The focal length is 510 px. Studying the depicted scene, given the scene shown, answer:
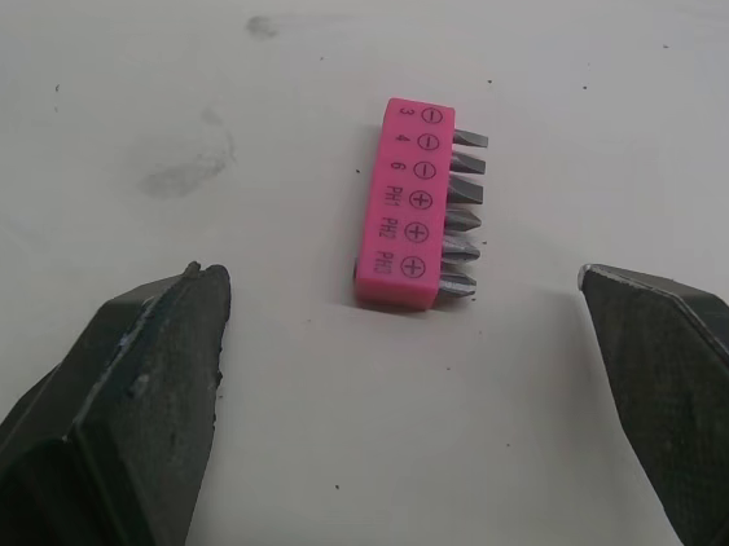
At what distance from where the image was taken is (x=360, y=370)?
0.10 metres

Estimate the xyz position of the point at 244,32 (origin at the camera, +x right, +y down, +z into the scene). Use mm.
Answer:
(-37, -73, 153)

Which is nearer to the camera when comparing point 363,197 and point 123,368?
point 123,368

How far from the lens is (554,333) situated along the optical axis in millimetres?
109

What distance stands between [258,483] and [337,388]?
0.02 m

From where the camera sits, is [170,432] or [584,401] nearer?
[170,432]

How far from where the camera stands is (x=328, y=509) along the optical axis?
8.9 centimetres

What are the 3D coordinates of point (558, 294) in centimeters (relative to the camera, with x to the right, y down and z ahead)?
(4.3, 0.5, 11.2)

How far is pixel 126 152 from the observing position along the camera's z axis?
0.13 metres

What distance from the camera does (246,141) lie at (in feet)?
0.43

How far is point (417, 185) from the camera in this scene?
0.359ft

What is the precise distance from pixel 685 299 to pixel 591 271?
1.03 inches

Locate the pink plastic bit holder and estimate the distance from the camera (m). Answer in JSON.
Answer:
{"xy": [408, 207], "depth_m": 0.107}

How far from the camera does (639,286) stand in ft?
0.26

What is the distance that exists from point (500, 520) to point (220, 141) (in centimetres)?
10.7

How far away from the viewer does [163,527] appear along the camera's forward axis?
0.06 m

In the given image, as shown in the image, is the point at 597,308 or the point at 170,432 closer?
the point at 170,432

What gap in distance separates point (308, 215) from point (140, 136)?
1.97 inches
